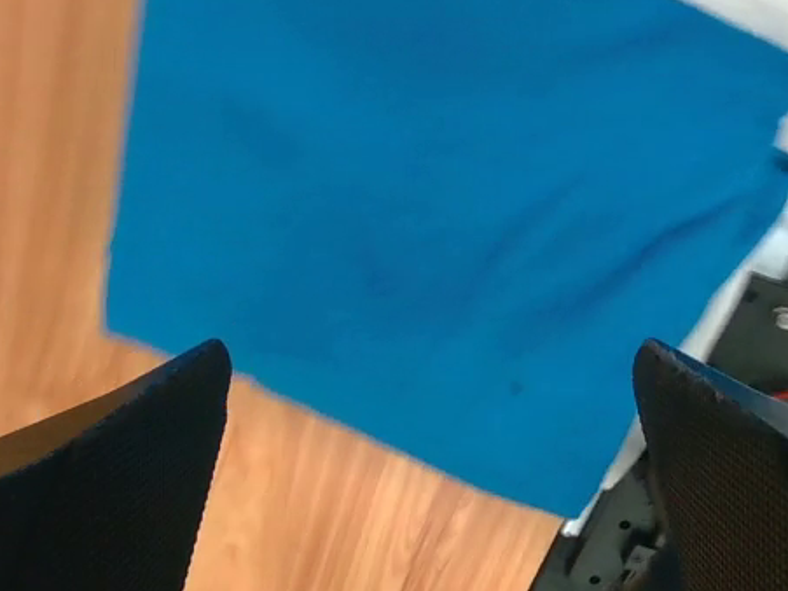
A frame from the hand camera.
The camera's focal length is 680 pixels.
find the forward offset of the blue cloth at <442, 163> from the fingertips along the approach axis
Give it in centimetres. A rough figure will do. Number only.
13
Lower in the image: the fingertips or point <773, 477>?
Point <773, 477>
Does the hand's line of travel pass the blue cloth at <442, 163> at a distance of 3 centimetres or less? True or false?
False
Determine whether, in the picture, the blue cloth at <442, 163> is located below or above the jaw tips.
Above
